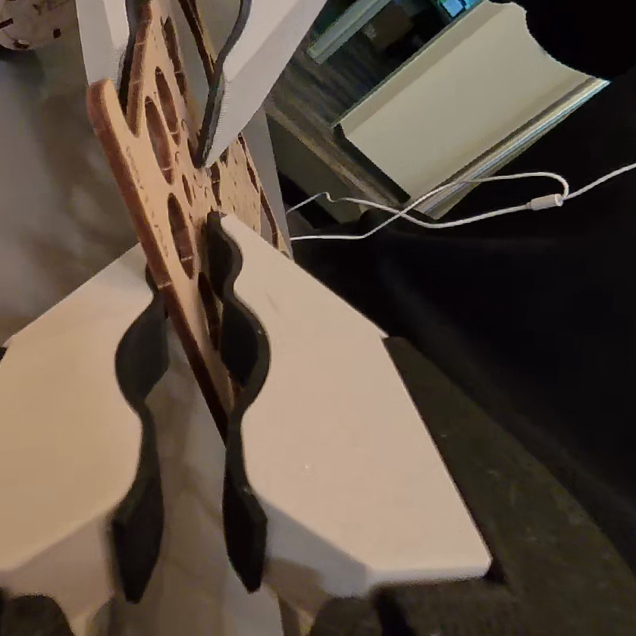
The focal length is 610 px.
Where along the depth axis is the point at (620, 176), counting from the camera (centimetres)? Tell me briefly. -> Looking through the camera, the point at (620, 176) is about 29.5 centimetres away.
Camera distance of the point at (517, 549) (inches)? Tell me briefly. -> From where the picture was taken, the point at (517, 549) is about 2.9 inches away.
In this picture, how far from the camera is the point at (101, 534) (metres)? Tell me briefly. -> The point at (101, 534) sits 0.066 metres from the camera.
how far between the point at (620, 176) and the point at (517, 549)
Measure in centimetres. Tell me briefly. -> Straight-line distance, the point at (620, 176) to the point at (517, 549): 26.0 centimetres.
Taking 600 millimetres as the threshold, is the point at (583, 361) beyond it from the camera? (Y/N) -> N
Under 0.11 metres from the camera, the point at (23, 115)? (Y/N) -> N
